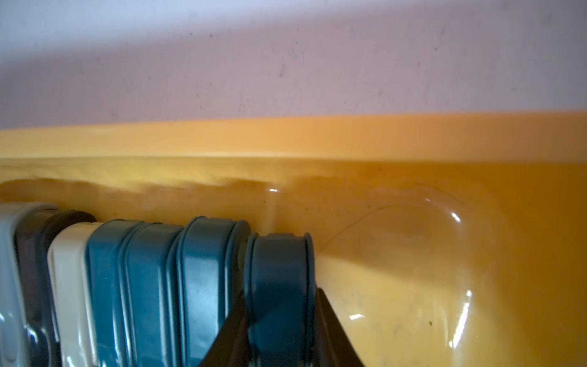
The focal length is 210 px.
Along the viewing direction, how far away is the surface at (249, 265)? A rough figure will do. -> Approximately 3 inches.
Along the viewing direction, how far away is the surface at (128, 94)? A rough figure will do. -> Approximately 5 inches.
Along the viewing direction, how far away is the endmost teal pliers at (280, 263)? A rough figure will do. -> Approximately 3 inches.
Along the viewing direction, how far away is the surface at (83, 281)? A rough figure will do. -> Approximately 5 inches.
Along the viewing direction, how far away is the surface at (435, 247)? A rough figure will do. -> Approximately 4 inches.
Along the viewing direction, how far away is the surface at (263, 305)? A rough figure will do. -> Approximately 3 inches.
